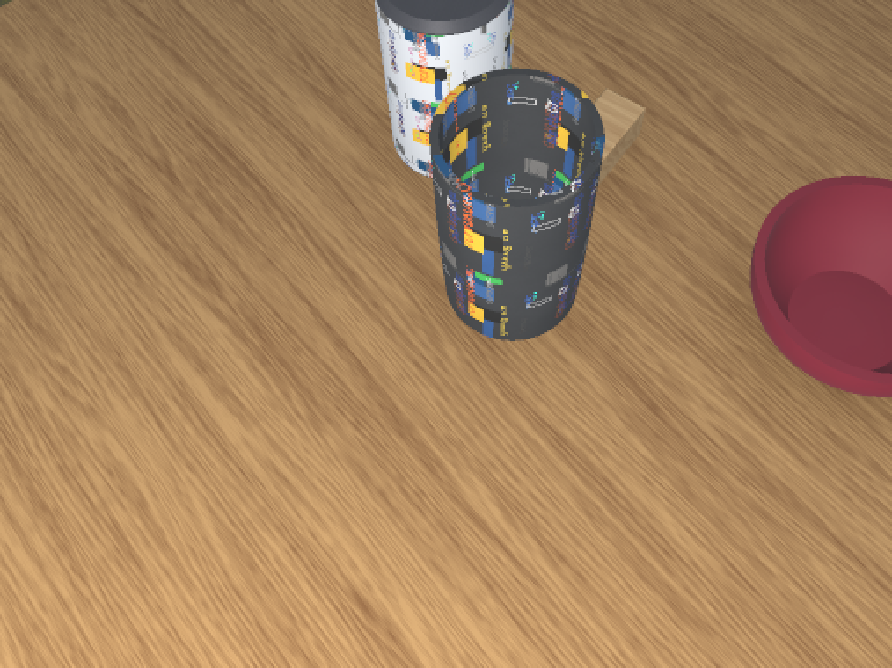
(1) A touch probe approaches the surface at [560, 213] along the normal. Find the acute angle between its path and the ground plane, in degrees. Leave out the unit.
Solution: 0
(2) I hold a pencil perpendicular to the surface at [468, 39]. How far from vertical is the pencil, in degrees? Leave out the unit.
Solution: 89
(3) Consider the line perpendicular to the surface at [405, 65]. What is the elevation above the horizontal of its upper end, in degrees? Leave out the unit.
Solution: 0
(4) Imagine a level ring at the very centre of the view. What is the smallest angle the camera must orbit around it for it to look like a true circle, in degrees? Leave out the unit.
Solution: 27
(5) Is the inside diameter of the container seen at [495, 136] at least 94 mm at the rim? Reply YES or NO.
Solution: NO.
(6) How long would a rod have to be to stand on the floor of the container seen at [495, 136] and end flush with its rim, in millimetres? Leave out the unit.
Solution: 121
